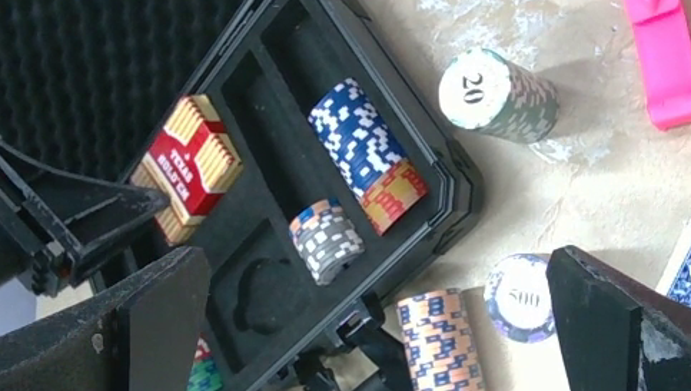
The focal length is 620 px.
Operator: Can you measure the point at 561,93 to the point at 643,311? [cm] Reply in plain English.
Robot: Just about 26.6 cm.
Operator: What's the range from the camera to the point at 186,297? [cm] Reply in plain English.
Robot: I'd estimate 13.7 cm.
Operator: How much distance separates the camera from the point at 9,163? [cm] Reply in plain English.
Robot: About 40.8 cm from the camera.
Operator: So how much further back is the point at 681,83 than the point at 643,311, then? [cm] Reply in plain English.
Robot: Something like 19.3 cm.
